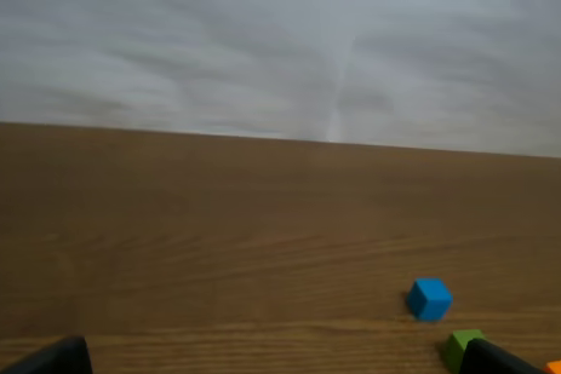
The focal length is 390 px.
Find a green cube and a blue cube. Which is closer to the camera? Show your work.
Green cube: at (454, 340), depth ≈ 31.2 cm
Blue cube: at (430, 298), depth ≈ 34.4 cm
Depths: 31.2 < 34.4
Answer: green cube
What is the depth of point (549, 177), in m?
0.701
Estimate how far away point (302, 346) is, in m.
0.312
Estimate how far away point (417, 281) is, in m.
0.361
